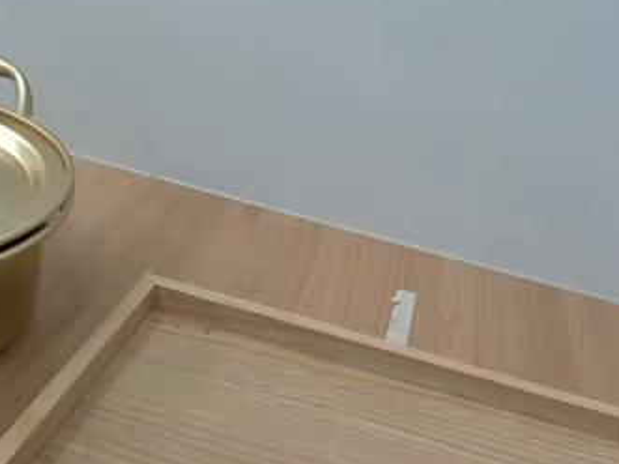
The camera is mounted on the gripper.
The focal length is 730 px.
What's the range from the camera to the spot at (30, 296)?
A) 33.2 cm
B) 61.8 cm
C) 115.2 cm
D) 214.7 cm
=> A
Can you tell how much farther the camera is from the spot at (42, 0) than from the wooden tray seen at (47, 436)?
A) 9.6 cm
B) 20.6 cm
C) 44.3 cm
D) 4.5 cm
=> B
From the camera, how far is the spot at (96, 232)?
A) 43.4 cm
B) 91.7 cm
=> A
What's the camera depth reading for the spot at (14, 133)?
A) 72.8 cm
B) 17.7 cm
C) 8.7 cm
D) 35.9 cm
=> D
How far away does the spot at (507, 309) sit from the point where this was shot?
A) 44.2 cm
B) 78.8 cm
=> A
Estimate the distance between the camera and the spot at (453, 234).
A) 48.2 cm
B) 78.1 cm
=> A
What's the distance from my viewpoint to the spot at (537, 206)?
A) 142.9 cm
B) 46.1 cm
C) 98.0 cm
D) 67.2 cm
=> B
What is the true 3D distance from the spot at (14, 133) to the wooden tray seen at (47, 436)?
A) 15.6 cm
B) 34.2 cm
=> A
